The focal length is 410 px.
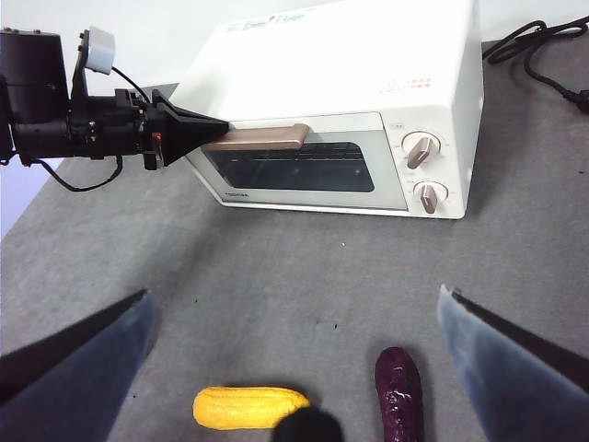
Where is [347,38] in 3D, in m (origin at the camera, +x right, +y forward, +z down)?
(0.051, 0.471, -0.205)

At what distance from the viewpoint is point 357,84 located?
41.5 cm

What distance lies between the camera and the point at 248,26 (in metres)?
0.581

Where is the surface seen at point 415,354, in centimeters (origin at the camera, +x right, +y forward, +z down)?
(12.2, 44.6, 14.5)

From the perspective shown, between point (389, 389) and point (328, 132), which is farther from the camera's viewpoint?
point (328, 132)

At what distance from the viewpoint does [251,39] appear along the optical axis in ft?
1.820

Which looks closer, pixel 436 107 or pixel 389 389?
pixel 436 107

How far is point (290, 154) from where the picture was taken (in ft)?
1.649

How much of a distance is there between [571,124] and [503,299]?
26.9cm

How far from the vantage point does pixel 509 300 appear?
44.4 centimetres

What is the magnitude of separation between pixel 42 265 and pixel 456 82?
762 mm

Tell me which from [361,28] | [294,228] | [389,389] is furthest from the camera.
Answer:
[294,228]

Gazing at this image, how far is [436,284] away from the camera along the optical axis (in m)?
0.483

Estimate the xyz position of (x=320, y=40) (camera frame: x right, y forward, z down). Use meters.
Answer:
(0.022, 0.488, -0.210)

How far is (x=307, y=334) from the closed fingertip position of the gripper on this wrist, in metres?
0.386

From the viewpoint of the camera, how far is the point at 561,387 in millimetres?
82

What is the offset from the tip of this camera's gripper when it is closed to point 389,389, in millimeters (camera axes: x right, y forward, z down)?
(84, 262, 136)

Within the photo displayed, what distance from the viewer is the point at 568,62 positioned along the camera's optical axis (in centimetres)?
60.7

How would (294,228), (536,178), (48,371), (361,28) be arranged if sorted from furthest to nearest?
(294,228)
(536,178)
(361,28)
(48,371)

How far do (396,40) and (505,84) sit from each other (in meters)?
0.283

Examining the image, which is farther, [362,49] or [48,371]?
[362,49]

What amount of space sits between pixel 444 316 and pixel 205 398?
0.395 metres

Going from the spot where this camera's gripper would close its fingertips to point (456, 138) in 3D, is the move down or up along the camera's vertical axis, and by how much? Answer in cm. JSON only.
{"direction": "up", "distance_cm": 10.2}

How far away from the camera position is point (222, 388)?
1.524ft

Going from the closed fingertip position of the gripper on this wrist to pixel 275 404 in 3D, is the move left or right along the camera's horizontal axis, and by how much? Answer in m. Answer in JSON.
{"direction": "left", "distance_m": 0.027}

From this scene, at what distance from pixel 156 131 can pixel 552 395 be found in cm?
41.8

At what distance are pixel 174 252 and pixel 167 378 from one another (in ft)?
0.669
